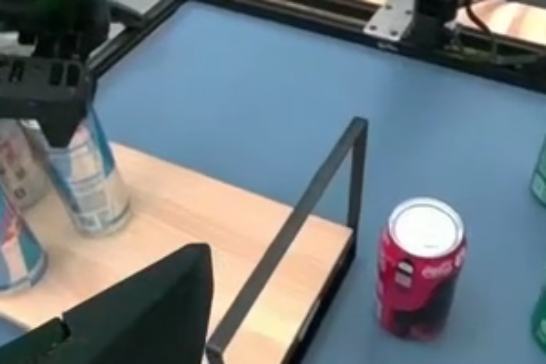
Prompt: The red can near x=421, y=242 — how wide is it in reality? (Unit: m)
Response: 0.059 m

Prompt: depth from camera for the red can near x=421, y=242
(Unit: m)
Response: 0.430 m

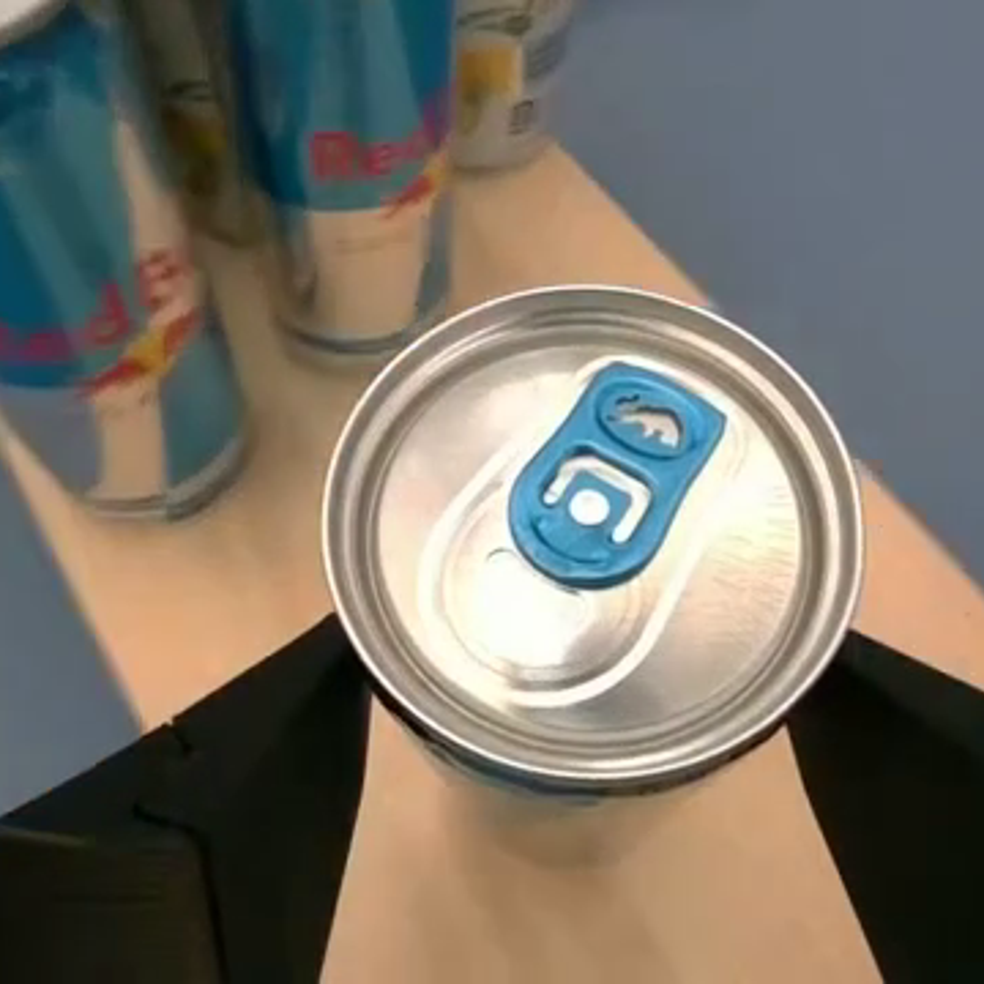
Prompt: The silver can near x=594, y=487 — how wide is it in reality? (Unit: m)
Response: 0.055 m

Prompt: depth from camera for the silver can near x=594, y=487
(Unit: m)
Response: 0.091 m

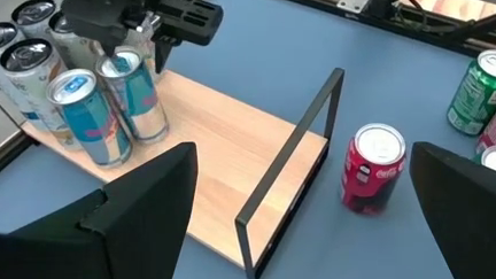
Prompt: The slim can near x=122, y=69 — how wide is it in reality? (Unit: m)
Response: 0.050 m

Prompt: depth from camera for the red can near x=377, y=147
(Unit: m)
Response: 0.410 m

